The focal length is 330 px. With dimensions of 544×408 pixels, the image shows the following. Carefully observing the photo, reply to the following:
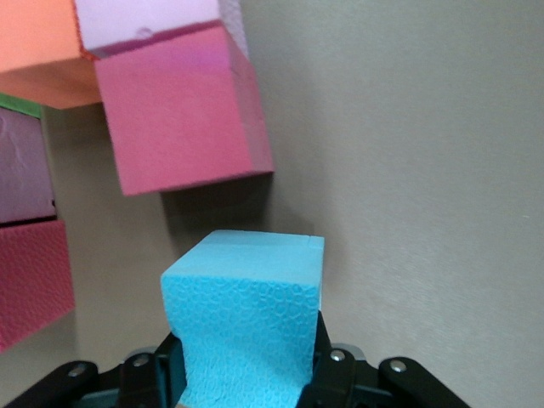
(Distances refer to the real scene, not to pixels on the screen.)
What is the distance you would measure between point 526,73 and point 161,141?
0.187 m

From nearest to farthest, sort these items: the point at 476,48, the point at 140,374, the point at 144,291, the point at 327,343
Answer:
the point at 140,374 < the point at 327,343 < the point at 476,48 < the point at 144,291

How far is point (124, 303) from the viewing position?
211mm

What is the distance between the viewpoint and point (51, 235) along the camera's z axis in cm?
20.2

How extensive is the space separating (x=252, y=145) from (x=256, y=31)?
0.085 metres

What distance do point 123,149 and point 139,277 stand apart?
0.327 ft

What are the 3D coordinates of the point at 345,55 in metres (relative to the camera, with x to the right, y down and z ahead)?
(0.040, -0.083, 0.182)

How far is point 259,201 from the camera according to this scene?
194mm

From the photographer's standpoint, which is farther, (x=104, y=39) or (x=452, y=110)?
(x=452, y=110)

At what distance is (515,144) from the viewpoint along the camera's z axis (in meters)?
0.173

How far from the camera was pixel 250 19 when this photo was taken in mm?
188

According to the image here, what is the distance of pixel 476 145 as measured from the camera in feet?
0.577

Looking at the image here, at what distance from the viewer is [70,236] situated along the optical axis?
21.4 centimetres

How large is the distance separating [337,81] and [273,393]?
15.8cm

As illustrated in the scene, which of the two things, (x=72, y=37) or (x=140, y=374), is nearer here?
(x=140, y=374)

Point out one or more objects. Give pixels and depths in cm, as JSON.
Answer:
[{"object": "light blue cube", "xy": [246, 320], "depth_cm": 12.0}]

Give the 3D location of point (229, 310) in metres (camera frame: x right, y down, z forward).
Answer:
(-0.016, 0.038, 0.120)

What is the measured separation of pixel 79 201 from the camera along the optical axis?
0.211m
